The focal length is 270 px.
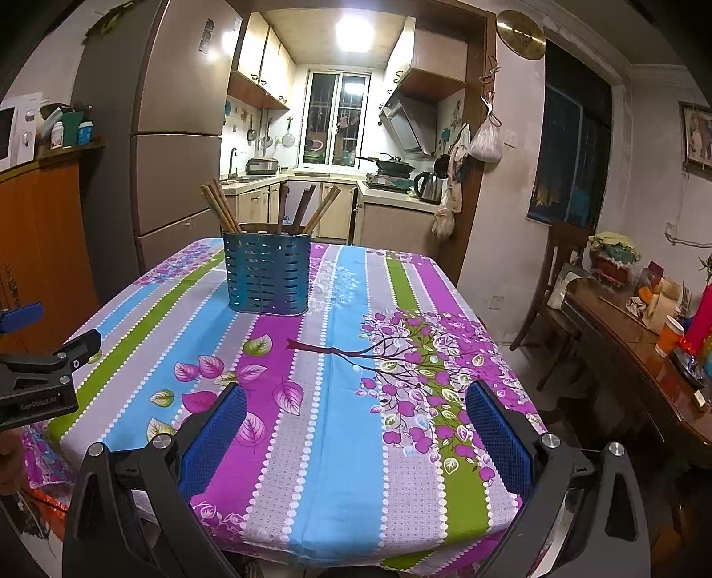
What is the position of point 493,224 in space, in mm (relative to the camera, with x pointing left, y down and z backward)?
(-780, -442, -1359)

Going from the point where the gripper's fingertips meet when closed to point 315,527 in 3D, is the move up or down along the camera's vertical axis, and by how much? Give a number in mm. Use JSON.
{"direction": "down", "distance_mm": 153}

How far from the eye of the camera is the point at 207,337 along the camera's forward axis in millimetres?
382

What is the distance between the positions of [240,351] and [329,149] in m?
3.528

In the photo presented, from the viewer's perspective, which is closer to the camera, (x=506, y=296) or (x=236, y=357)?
(x=236, y=357)

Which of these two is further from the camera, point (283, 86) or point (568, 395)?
point (283, 86)

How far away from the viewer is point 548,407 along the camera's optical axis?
1.219 metres

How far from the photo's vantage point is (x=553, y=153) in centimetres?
117.1

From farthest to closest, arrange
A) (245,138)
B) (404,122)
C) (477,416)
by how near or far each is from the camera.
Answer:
(245,138) → (404,122) → (477,416)

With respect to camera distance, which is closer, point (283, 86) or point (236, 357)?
point (236, 357)

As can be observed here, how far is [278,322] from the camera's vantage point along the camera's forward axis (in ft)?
1.452

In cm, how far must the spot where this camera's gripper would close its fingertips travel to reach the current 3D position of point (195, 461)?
8.4

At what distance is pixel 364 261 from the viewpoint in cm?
74.2

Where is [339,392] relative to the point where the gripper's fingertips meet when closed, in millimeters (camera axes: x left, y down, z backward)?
(20, 73, -194)

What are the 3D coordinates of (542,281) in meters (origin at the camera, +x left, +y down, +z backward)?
(-1.228, -0.141, -1.484)

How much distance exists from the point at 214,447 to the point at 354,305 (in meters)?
0.440

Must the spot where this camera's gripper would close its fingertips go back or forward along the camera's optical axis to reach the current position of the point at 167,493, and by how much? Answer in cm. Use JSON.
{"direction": "back", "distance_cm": 8.6}

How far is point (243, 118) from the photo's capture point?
2330mm

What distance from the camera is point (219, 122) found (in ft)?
3.139

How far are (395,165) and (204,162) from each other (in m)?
1.554

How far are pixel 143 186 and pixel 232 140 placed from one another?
212.9 cm

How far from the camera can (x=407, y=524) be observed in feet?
0.589

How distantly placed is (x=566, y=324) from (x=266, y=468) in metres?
1.686

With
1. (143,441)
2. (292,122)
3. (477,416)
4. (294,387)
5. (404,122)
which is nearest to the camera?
(477,416)

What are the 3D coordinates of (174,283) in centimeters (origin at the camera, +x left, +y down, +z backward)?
(40.6, -4.5, -52.2)

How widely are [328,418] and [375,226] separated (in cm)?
150.6

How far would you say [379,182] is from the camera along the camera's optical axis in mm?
2053
